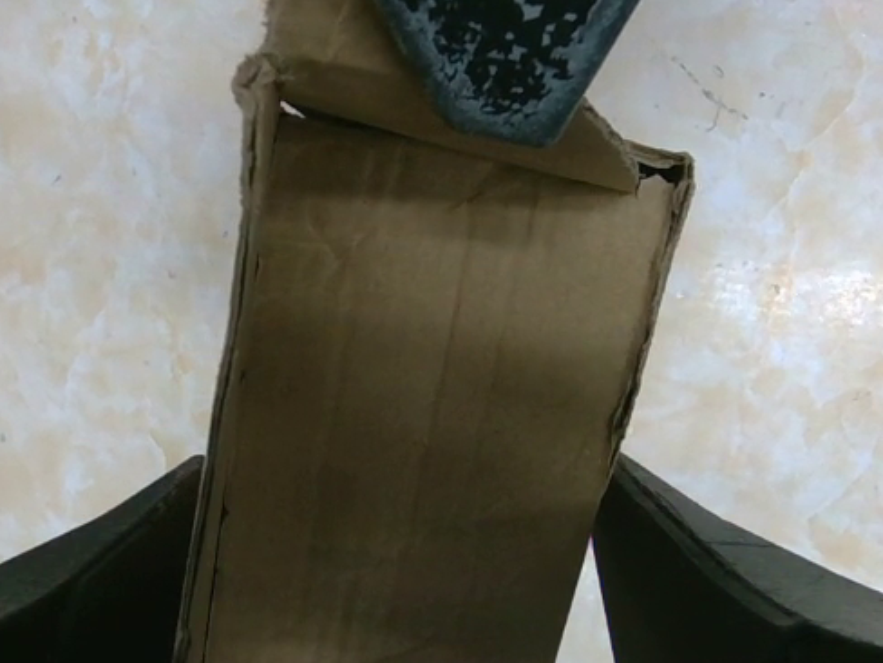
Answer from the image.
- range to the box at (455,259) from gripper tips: 6cm
